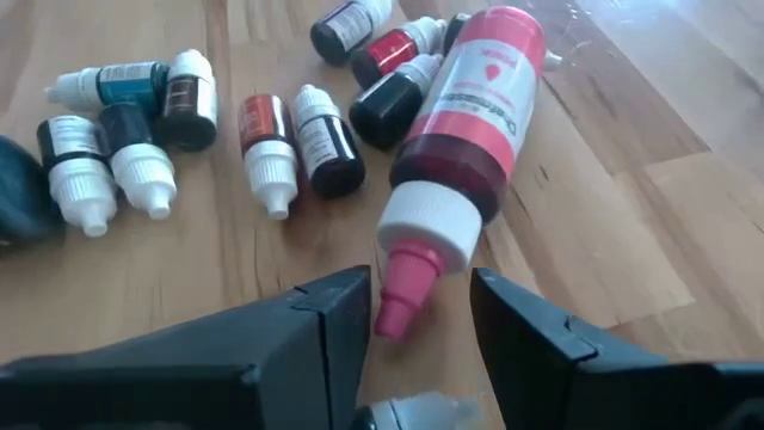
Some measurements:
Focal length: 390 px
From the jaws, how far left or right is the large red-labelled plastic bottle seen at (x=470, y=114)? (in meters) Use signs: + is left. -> -0.013
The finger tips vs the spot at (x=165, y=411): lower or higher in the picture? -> higher
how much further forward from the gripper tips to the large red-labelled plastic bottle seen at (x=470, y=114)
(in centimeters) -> 2.1
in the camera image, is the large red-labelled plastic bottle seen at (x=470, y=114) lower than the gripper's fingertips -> no
